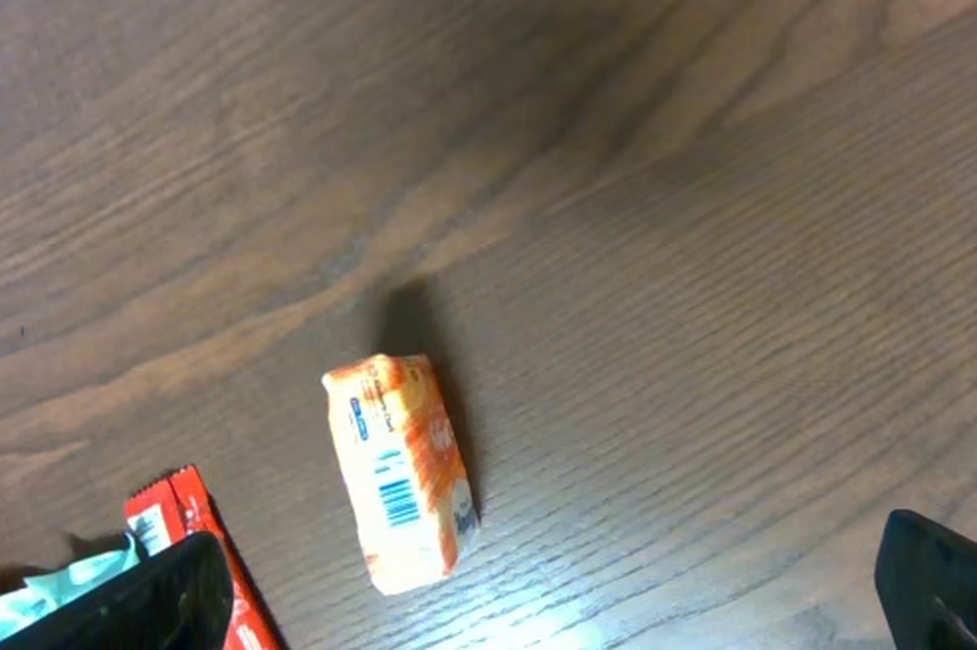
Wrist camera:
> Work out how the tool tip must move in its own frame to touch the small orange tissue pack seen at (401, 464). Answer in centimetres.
left: 4.4, then down: 4.8, then forward: 9.8
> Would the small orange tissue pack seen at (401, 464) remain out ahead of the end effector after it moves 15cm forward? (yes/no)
No
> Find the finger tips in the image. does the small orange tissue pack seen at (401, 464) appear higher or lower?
Higher
